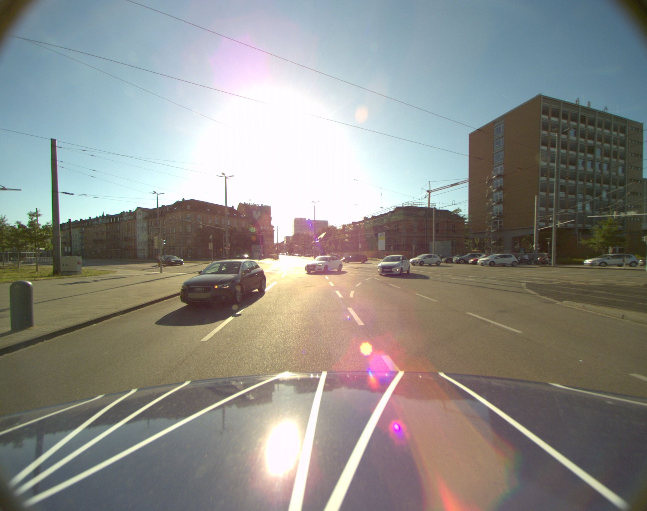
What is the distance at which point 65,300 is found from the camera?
8985mm

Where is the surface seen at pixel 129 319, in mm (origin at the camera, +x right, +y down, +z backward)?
(-5337, 1676, -6204)

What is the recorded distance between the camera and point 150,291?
10578 mm

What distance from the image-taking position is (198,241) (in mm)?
72862

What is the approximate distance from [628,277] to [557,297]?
12163 mm

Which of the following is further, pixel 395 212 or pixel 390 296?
pixel 395 212

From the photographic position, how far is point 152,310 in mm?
7278

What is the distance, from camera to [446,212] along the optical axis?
58.6 metres

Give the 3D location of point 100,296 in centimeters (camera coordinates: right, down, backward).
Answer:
(-958, 162, -972)

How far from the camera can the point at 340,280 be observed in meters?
13.9

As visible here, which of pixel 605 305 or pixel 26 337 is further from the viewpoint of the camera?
pixel 605 305

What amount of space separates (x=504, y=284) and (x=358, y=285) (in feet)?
26.2

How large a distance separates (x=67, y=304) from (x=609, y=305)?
1839 centimetres

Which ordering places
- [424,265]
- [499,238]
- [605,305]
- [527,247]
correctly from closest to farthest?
[605,305] < [424,265] < [527,247] < [499,238]

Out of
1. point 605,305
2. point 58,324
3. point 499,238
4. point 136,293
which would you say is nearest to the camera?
point 58,324

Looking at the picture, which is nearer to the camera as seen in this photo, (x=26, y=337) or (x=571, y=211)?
(x=26, y=337)

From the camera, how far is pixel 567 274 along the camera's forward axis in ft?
56.0

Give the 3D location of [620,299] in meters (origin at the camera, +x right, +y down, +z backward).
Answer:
(11.08, 1.54, -8.52)

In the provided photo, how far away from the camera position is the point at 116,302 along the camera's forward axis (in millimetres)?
8130

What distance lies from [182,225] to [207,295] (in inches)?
3038

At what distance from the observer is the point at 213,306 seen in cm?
650

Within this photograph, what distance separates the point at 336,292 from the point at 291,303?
2.44 meters

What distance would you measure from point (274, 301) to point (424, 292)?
6.44 metres
